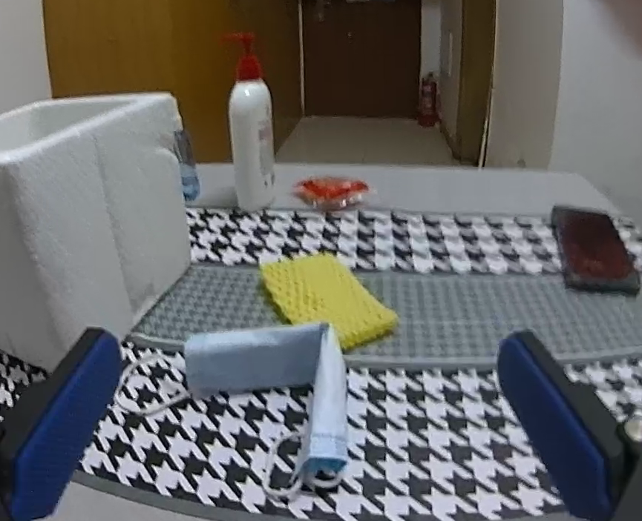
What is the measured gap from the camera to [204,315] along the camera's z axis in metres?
0.354

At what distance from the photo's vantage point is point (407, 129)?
3570 mm

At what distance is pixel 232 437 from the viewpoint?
25.2 cm

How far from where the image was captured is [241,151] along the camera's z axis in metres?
0.477

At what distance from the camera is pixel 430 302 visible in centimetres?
36.4

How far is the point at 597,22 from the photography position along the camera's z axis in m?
1.062

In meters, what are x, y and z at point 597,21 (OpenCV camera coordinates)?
(0.865, -0.698, 1.061)

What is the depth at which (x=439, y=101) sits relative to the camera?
3.560 metres

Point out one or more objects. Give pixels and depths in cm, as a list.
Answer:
- yellow sponge [326,298]: 34.6 cm
- open foam box [47,217]: 22.7 cm
- folded face mask [278,366]: 27.4 cm

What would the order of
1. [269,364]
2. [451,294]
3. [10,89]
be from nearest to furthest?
[269,364] < [451,294] < [10,89]

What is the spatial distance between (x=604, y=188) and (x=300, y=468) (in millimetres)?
1530

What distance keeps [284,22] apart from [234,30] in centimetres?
120.4

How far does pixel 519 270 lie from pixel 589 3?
1187mm

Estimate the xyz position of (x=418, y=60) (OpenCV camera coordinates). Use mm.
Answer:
(863, -1710, 3595)

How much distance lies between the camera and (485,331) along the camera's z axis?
0.328m

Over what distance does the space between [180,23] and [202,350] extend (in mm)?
1513

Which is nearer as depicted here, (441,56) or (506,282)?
(506,282)

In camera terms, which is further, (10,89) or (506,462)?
(10,89)
